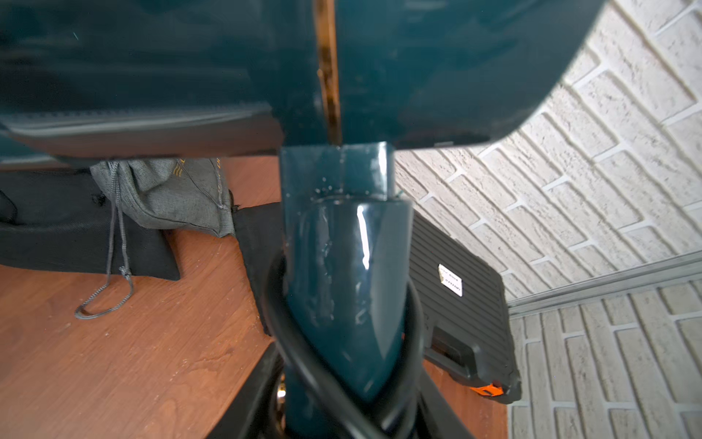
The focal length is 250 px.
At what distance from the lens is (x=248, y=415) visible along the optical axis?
0.061 meters

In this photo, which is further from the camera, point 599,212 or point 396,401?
point 599,212

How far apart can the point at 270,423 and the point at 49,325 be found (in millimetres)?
365

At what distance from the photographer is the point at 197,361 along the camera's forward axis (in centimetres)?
31.9

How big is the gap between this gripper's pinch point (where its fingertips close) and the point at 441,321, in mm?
432

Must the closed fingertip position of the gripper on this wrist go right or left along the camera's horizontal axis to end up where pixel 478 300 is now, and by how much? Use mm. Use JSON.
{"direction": "right", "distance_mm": 308}

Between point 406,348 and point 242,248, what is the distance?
385 mm

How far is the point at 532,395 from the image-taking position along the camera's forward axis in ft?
1.872

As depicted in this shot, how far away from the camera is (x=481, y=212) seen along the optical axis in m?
0.639

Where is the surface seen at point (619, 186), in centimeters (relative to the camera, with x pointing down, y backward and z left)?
(-5.4, -49.4, -56.6)

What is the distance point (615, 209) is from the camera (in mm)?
516

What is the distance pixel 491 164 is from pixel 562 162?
0.126 m

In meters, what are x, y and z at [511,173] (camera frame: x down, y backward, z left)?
(-0.089, -0.561, -0.394)

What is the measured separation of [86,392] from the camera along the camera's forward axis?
260mm

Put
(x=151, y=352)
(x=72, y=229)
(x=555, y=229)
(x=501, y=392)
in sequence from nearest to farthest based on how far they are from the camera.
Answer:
1. (x=72, y=229)
2. (x=151, y=352)
3. (x=501, y=392)
4. (x=555, y=229)

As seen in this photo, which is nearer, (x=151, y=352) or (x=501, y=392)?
(x=151, y=352)

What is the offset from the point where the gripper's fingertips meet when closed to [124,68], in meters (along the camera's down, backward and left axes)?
(-0.077, 0.047, 0.043)

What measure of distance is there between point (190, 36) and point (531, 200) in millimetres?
712

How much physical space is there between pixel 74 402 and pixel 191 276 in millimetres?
155

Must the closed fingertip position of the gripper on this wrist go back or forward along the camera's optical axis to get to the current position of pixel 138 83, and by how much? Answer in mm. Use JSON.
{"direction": "back", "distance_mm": 46}

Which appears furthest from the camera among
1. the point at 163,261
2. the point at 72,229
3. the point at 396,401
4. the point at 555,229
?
the point at 555,229

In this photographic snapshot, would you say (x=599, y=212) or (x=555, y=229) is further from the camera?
(x=555, y=229)

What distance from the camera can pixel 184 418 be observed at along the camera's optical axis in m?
0.290

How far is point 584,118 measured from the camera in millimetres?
464

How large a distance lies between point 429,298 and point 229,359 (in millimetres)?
352

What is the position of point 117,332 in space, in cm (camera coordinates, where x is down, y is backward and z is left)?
(13.0, -29.2, 26.3)

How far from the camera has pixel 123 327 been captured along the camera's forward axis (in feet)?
0.973
